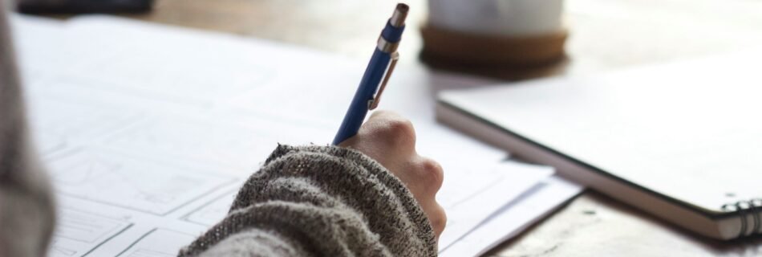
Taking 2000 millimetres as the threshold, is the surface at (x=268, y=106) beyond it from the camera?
No.
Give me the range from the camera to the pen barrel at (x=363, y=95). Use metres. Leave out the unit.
0.694
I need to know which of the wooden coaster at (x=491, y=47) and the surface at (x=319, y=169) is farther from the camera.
wooden coaster at (x=491, y=47)
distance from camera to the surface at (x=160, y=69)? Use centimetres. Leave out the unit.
107.8
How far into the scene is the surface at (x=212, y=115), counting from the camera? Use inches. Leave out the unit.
37.5
